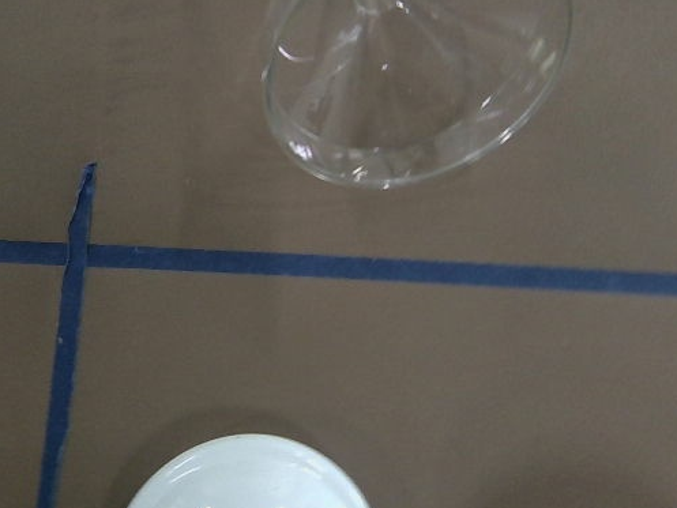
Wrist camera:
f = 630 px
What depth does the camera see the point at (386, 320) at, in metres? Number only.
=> 0.279
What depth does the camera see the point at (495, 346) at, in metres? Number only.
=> 0.282
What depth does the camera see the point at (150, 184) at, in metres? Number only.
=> 0.275
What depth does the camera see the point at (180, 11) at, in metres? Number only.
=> 0.283
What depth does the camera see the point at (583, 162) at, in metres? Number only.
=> 0.293
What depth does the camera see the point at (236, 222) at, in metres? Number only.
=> 0.277
